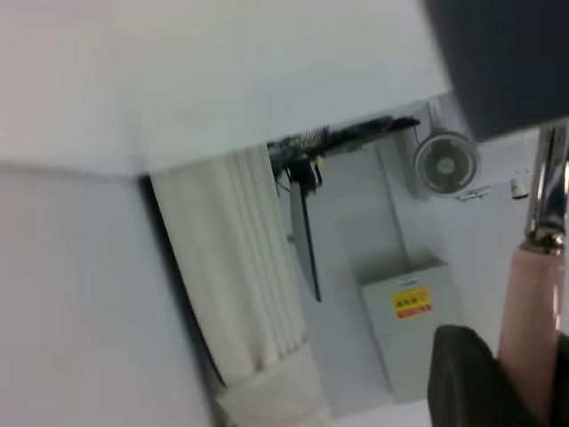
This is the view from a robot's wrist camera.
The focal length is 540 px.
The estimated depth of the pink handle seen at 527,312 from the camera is 0.11 meters.
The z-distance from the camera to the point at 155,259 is 0.75 meters.
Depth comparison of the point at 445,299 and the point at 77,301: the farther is the point at 445,299.
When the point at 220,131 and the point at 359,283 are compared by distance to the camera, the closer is the point at 220,131.
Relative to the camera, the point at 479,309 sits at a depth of 3.18 meters.
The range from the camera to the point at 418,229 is 3.17 meters.
